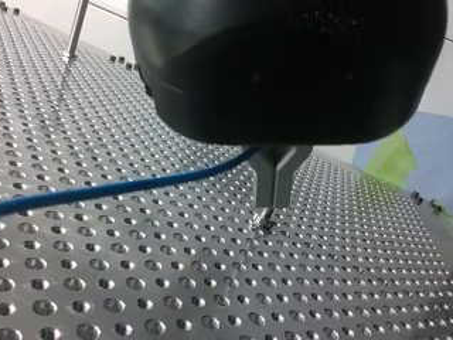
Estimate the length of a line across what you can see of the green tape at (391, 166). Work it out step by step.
Actual size ≈ 6.8 cm
Edges: (377, 148), (414, 169)
Size in pixels = sqrt((414 - 377)^2 + (169 - 148)^2) = 43 px
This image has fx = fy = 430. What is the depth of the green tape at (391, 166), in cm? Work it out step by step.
Depth = focal length * actual size / size in pixels = 430 * 6.8 / 43 = 68.0 cm
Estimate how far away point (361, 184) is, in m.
0.593
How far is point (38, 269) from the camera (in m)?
0.188
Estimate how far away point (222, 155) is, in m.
0.457
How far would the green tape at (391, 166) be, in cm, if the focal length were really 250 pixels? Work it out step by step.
Depth = focal length * actual size / size in pixels = 250 * 6.8 / 43 = 39.5 cm
